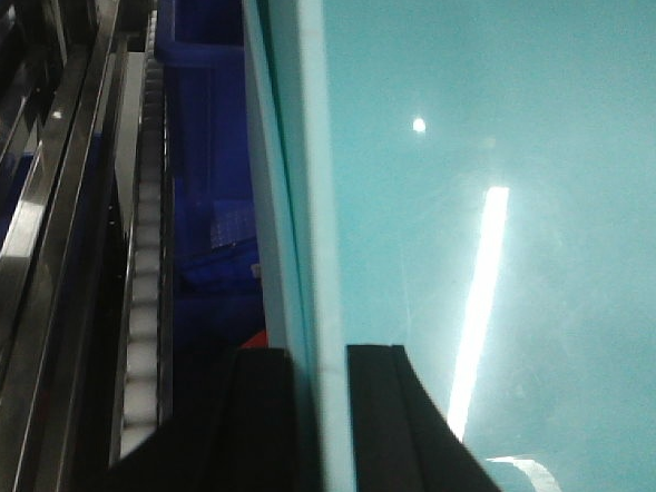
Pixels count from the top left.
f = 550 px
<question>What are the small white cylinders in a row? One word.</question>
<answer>Rollers</answer>
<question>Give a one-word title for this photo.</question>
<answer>Closeup</answer>
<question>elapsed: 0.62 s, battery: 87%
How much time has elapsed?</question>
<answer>0.62 s</answer>
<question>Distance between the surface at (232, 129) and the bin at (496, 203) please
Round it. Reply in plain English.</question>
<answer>That's roughly 42 cm.</answer>
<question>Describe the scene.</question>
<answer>A glossy, light teal surface with a raised edge fills the right side, reflecting a bright streak of light. On the left are metal rails with a row of white rollers, next to dark blue plastic containers. Dark gripper fingers reach in from the bottom.</answer>
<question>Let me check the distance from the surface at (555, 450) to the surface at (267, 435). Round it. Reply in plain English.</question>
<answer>Somewhere around 15 cm.</answer>
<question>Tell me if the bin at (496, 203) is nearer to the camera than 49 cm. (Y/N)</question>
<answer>Y</answer>
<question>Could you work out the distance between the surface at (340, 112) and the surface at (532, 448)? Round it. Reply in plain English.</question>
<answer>Around 14 cm.</answer>
